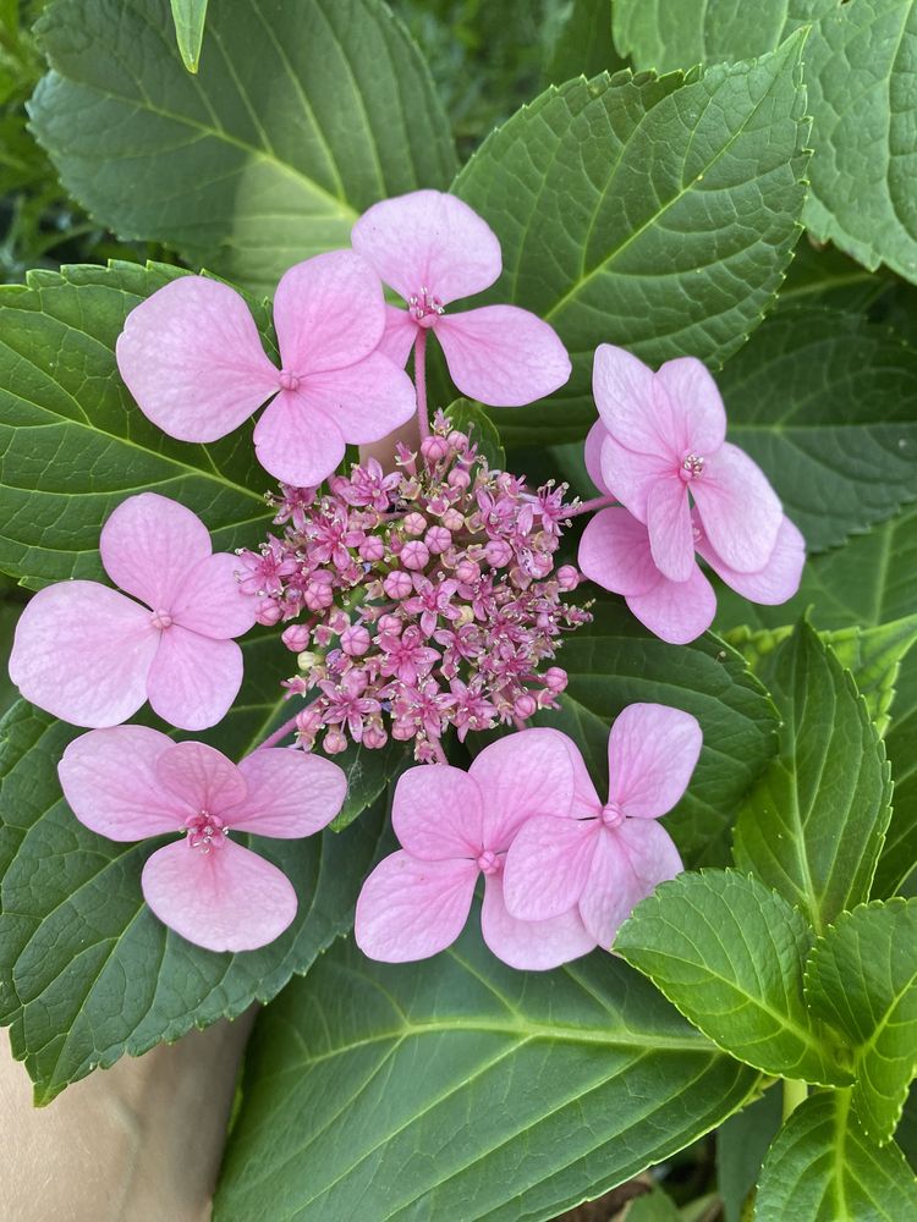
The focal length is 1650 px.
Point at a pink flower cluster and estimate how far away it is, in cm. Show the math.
Pixel: (417, 596)
Endpoints: (287, 645), (556, 545)
Span in the image = √((556 − 287)² + (645 − 545)²) = 287 px
Real span ≈ 3.9 cm
Distance from the camera = focal length × real span ÷ span in the image = 1650 × 3.9 ÷ 287 = 22.4 cm
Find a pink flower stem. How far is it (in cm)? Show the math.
Pixel: (421, 381)
Endpoints: (419, 326), (423, 439)
Span in the image = √((423 − 419)² + (439 − 326)²) = 113 px
Real span ≈ 1.6 cm
Distance from the camera = focal length × real span ÷ span in the image = 1650 × 1.6 ÷ 113 = 23.4 cm
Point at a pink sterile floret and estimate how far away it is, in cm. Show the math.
Pixel: (236, 375)
Endpoints: (119, 353), (407, 378)
Span in the image = √((407 − 119)² + (378 − 353)²) = 289 px
Real span ≈ 4.0 cm
Distance from the camera = focal length × real span ÷ span in the image = 1650 × 4.0 ÷ 289 = 22.8 cm
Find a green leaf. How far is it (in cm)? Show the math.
Pixel: (644, 214)
Endpoints: (501, 430), (799, 38)
Span in the image = √((799 − 501)² + (430 − 38)²) = 492 px
Real span ≈ 7.4 cm
Distance from the camera = focal length × real span ÷ span in the image = 1650 × 7.4 ÷ 492 = 24.8 cm
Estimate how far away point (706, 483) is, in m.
0.240
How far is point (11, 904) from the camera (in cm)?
23.5
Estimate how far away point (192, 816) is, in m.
0.230
